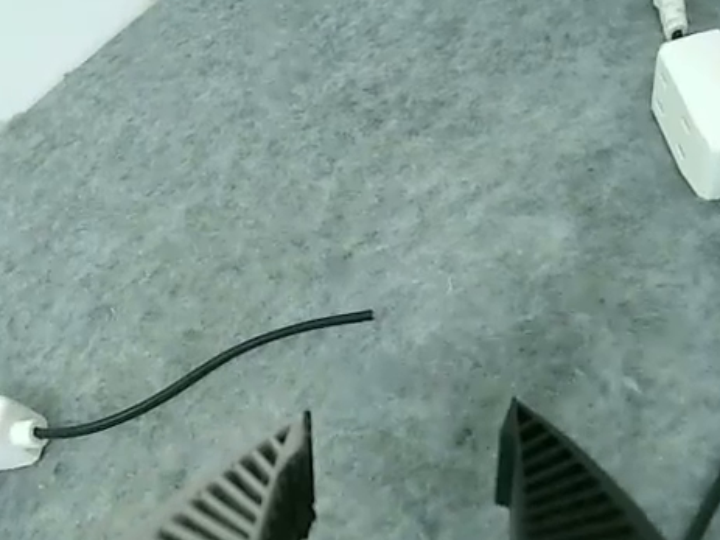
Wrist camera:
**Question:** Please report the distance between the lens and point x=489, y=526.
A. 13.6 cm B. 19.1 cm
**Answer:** B

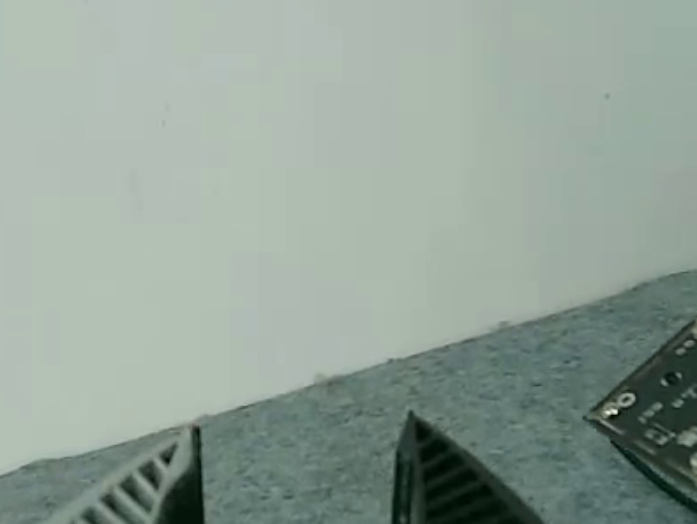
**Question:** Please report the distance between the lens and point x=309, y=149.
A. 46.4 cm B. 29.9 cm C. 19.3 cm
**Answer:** A

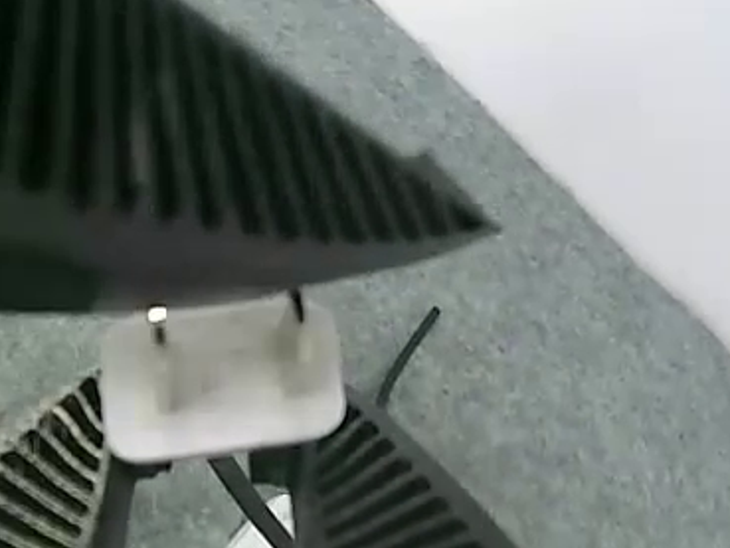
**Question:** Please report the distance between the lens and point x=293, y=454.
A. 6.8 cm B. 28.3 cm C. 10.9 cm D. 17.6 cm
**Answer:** C

